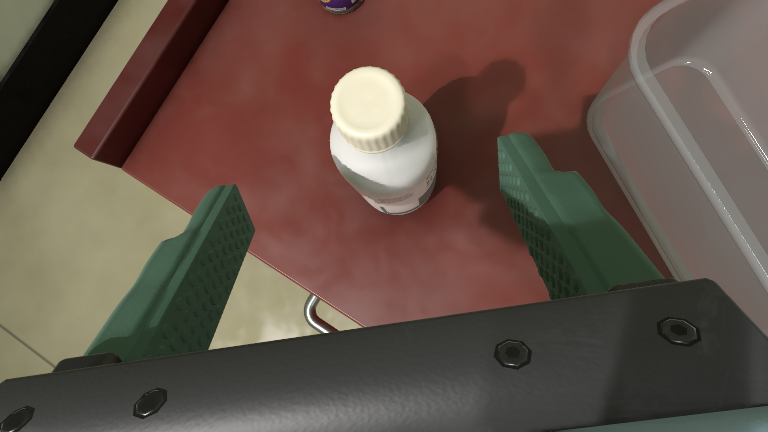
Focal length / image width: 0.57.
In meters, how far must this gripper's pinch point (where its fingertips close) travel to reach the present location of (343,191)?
0.14

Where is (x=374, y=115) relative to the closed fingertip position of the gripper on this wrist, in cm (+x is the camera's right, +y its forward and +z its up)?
(0.2, 0.0, 2.4)

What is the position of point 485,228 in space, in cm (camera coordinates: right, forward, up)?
(6.3, 27.8, -0.8)

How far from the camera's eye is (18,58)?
707 mm

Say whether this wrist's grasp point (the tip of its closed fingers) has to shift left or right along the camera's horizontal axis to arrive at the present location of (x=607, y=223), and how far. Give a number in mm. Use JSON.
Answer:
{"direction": "right", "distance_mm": 53}

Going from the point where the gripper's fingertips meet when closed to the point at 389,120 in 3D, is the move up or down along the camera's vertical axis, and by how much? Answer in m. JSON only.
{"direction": "up", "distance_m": 0.022}

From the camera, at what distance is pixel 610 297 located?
0.207ft

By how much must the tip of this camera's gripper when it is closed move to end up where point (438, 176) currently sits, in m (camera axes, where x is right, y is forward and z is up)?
(0.040, 0.133, 0.015)

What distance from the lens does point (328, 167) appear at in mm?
294

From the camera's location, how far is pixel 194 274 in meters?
0.12

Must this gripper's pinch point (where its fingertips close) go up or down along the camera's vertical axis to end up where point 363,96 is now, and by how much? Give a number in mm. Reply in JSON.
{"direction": "up", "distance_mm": 31}

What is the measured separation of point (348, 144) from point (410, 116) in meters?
0.03

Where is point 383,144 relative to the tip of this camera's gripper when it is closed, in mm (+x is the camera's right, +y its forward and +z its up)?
(5, 8, 15)

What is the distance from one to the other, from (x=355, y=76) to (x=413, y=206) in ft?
0.38

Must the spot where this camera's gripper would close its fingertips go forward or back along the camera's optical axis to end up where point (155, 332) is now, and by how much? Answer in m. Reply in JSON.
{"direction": "back", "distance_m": 0.057}

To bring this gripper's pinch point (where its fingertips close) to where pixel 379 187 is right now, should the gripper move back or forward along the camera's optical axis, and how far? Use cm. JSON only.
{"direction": "forward", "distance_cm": 4.1}

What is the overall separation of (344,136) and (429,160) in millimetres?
49

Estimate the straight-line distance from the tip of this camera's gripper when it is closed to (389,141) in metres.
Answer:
0.02

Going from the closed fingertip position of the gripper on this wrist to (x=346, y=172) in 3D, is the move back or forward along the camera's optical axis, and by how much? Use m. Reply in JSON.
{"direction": "forward", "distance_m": 0.042}

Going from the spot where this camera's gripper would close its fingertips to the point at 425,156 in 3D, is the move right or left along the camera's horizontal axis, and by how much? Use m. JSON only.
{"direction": "right", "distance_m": 0.023}
